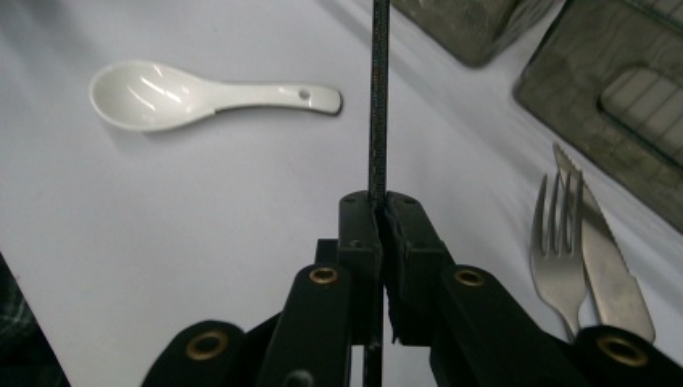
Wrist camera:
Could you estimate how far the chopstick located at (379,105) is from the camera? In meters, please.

0.086 m.

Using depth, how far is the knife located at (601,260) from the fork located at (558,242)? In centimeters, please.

1.9 cm.

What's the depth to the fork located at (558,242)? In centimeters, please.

16.3 cm.

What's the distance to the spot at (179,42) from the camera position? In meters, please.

0.220 m.

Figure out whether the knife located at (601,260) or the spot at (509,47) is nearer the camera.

The knife located at (601,260).

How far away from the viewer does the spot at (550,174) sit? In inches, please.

6.8 in.

